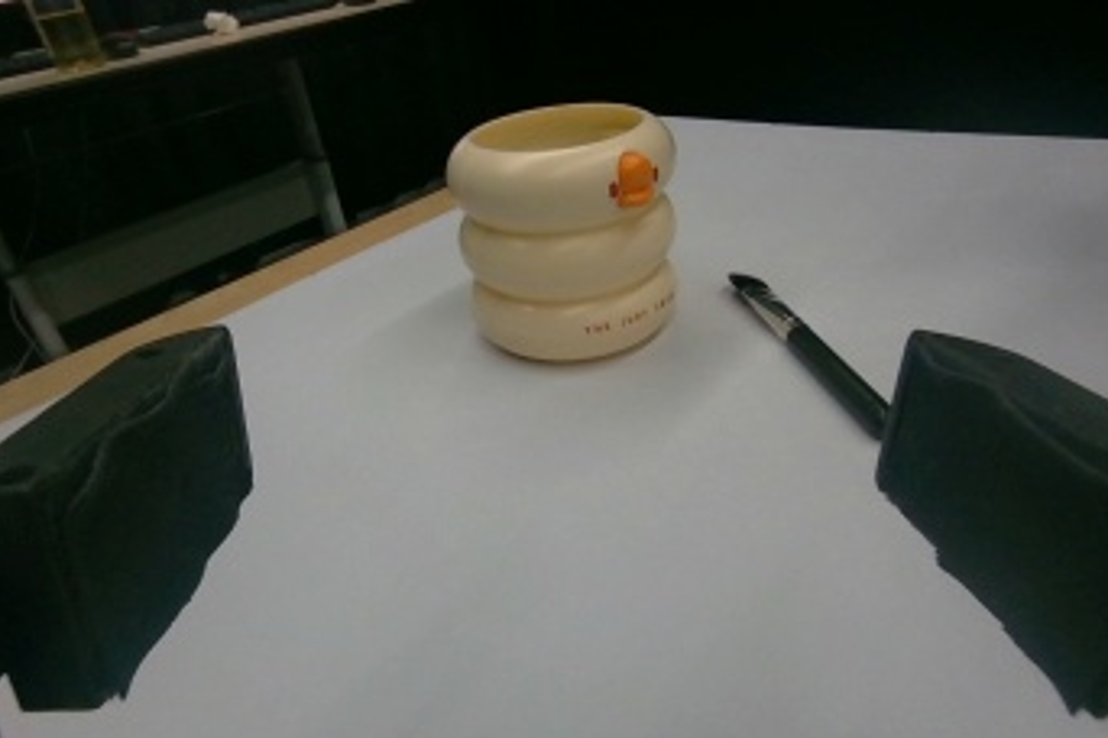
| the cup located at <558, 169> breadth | 95 millimetres. |
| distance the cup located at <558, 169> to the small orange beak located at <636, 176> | 31 millimetres. |
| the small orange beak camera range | 280 millimetres. |
